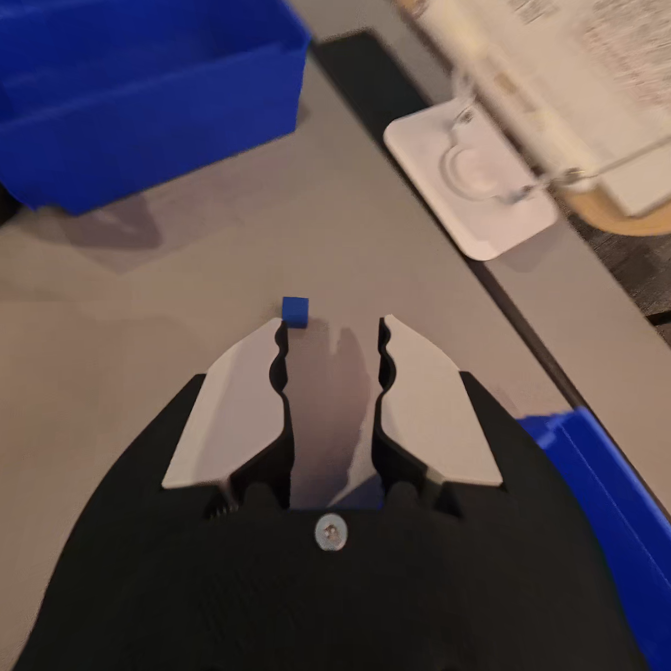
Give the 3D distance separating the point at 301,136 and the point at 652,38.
~308 millimeters.
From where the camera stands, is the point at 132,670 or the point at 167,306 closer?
The point at 132,670.
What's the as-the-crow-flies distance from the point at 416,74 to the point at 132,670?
~589 millimeters.
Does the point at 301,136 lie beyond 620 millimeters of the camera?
No.
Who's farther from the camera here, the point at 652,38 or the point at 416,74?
The point at 416,74.
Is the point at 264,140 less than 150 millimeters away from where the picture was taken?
No.
